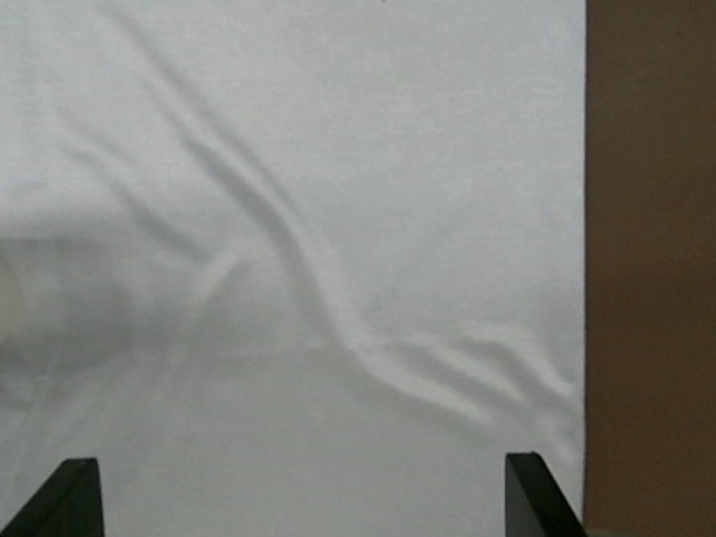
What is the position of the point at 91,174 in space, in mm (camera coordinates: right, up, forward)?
(-189, 67, 481)

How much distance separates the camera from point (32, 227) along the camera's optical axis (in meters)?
0.484

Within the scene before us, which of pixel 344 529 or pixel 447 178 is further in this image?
pixel 344 529

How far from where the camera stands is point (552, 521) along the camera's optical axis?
0.403 ft

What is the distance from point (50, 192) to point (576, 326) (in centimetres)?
40.2

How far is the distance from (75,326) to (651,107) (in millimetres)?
457

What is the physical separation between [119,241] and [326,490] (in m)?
0.244

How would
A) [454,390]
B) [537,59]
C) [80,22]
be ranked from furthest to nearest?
1. [454,390]
2. [537,59]
3. [80,22]

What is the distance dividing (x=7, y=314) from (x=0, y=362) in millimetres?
54

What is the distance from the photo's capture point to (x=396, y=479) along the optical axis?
1.783 feet

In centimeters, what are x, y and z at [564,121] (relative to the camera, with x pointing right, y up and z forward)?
(15.3, 11.0, 50.4)

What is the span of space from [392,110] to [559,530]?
1.326 ft

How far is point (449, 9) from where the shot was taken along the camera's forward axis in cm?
48.1

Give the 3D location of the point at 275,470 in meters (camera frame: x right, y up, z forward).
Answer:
(-0.063, -0.153, 0.533)

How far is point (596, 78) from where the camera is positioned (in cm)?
50.2

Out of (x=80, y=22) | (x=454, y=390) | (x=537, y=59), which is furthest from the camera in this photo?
(x=454, y=390)

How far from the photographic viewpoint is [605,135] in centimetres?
51.0

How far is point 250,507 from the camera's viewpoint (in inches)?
21.13

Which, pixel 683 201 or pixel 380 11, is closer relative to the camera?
pixel 380 11

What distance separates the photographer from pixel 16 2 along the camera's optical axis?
45.4 centimetres

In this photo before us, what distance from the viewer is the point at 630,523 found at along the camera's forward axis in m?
0.570

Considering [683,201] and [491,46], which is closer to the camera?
[491,46]

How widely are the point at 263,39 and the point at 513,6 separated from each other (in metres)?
0.182
